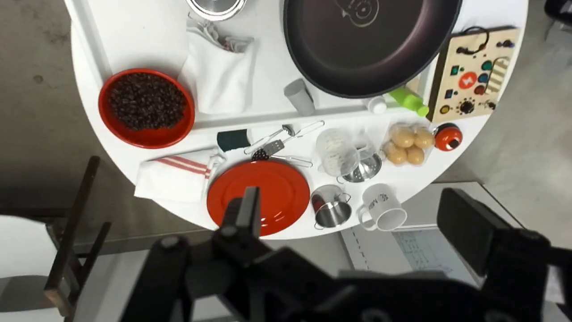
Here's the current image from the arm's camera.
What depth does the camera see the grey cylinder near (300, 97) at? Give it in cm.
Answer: About 64.1 cm.
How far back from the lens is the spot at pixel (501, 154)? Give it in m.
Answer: About 1.864 m.
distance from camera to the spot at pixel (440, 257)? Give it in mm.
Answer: About 1559 mm.
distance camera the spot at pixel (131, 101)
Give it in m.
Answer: About 0.600 m.
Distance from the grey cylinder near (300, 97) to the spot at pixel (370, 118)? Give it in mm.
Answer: About 183 mm.
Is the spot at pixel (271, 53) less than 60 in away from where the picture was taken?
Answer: Yes.
